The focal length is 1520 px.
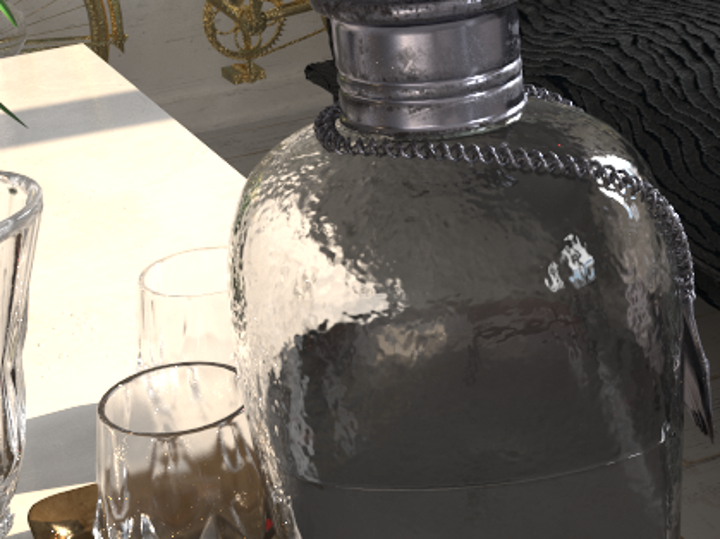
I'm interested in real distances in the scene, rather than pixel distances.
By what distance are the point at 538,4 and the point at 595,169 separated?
173 cm

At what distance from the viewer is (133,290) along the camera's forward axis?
100 centimetres

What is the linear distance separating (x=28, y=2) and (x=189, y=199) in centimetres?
192

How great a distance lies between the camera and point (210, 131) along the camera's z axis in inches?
124

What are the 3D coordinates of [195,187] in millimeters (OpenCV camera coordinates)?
(-130, -64, 1190)

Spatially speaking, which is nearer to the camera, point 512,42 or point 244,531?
point 512,42

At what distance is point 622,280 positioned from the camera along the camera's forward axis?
0.45 m

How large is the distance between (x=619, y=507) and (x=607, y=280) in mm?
71

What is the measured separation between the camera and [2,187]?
507 millimetres

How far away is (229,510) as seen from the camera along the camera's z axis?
65 centimetres

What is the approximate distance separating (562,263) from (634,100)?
139 centimetres

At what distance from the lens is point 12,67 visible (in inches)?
64.6

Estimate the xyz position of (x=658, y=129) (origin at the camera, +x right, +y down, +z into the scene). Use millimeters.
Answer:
(334, -158, 1729)

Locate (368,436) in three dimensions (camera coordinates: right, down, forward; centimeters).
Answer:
(0, 5, 46)

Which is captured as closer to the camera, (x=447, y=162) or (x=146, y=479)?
(x=447, y=162)

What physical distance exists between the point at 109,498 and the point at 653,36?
1.39m

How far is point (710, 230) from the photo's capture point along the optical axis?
159 centimetres

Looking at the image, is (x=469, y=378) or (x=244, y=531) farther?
(x=244, y=531)

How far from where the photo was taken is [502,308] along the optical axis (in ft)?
1.45

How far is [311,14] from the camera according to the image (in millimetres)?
3185

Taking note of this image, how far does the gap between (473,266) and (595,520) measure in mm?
91
